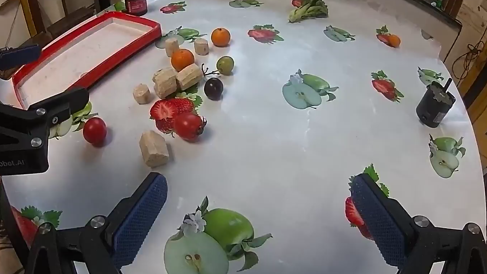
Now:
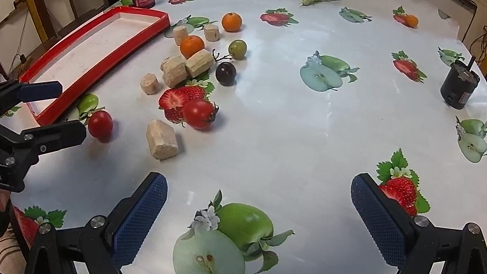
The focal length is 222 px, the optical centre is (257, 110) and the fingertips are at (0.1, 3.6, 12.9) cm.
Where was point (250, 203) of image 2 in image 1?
[234, 209]
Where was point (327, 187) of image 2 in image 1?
[305, 197]
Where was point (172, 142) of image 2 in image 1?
[164, 151]
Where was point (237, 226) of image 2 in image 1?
[222, 229]
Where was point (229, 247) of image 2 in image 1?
[215, 247]
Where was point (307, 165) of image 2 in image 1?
[286, 177]
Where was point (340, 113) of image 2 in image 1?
[318, 130]
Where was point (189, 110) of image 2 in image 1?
[180, 122]
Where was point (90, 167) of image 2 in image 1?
[85, 171]
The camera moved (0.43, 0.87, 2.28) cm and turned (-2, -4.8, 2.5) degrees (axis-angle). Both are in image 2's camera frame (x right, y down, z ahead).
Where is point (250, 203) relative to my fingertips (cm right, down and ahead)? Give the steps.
Same point in image 1: (234, 209)
Lens distortion: small
Corrected for the turn = (234, 209) rotated by (2, 4.8, -2.5) degrees = (257, 200)
Shift in x = 257 - 250 = 7 px, too small to triangulate
Estimated depth ≈ 18.1 cm
Right of the camera ≈ -0.6 cm
Down from the camera ≈ 8.1 cm
Offset = (right, down, depth) - fingertips = (-0.6, 8.1, 18.1) - (0.1, 3.6, 12.9) = (-0.7, 4.5, 5.2) cm
Would the fingertips close on that exact spot? no
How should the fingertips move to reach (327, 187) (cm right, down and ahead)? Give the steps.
Same point in image 1: (305, 197)
Lens distortion: small
Corrected for the turn = (305, 197) rotated by (2, 4.8, -2.5) degrees = (328, 187)
Shift in x = 328 - 327 = 1 px, too small to triangulate
Estimated depth ≈ 19.1 cm
Right of the camera ≈ 6.5 cm
Down from the camera ≈ 7.2 cm
Offset = (right, down, depth) - fingertips = (6.5, 7.2, 19.1) - (0.1, 3.6, 12.9) = (6.4, 3.6, 6.2) cm
Would the fingertips close on that exact spot? no
